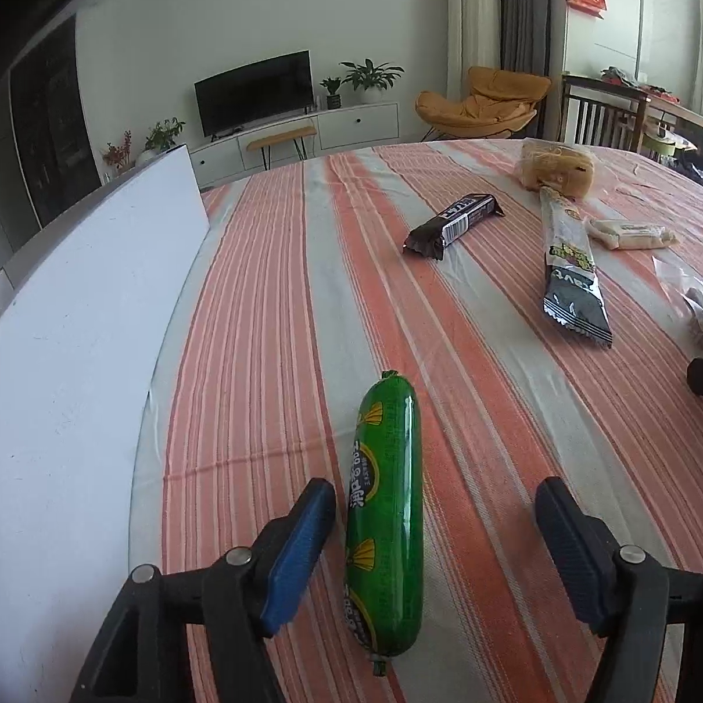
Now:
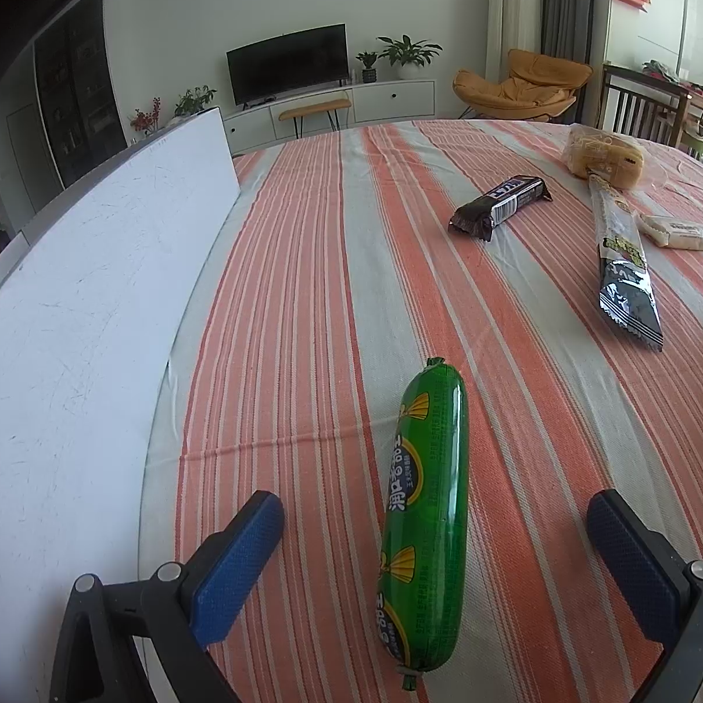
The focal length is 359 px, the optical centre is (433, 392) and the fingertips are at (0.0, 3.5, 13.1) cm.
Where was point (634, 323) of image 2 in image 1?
[581, 323]
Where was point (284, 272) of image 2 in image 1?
[252, 302]
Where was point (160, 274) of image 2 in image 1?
[138, 309]
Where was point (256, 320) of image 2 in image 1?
[228, 348]
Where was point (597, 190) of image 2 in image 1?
[547, 201]
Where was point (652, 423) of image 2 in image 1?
[603, 415]
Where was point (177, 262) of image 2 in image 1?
[153, 298]
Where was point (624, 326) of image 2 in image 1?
[571, 327]
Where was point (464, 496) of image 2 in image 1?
[418, 493]
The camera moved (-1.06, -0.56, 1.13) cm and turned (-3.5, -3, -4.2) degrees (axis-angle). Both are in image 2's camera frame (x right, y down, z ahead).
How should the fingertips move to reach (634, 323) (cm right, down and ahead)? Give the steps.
Same point in image 1: (581, 323)
Lens distortion: too large to triangulate
Depth by eye ≈ 15.2 cm
Right of the camera ≈ 9.8 cm
Down from the camera ≈ -3.3 cm
Offset = (right, down, depth) - fingertips = (9.8, -3.3, 15.2) - (0.0, 3.5, 13.1) = (9.8, -6.8, 2.1) cm
Would closing now pinch that exact spot? no
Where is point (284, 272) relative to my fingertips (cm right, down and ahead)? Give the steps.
Same point in image 1: (252, 302)
Lens distortion: too large to triangulate
Depth by eye ≈ 19.1 cm
Right of the camera ≈ -8.8 cm
Down from the camera ≈ -7.1 cm
Offset = (right, down, depth) - fingertips = (-8.8, -7.1, 19.1) - (0.0, 3.5, 13.1) = (-8.8, -10.6, 6.0) cm
Would closing now pinch that exact spot? no
